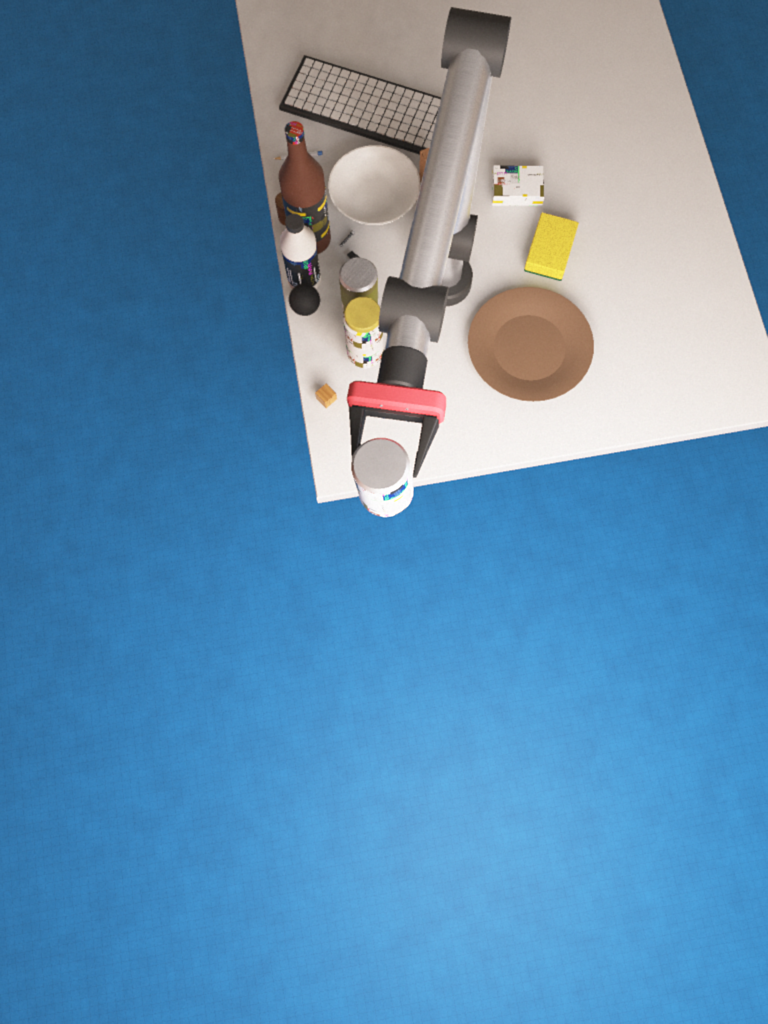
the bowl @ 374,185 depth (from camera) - 1.77 meters
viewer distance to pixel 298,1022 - 2.11 meters
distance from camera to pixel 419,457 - 1.21 meters
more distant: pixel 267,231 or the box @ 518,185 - Pixel 267,231
